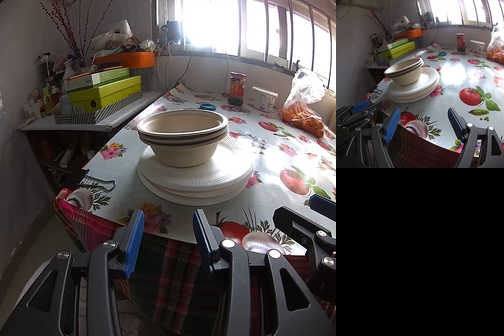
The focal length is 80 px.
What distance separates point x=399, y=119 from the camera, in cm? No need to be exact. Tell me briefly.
It's about 11 cm away.
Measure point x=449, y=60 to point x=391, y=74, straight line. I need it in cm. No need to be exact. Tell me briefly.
~31 cm
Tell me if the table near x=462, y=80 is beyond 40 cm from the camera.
no
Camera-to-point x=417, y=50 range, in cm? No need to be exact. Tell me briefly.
The depth is 72 cm.
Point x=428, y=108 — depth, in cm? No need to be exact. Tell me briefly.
Its depth is about 18 cm.
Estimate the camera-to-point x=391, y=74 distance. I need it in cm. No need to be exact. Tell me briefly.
Roughly 21 cm.
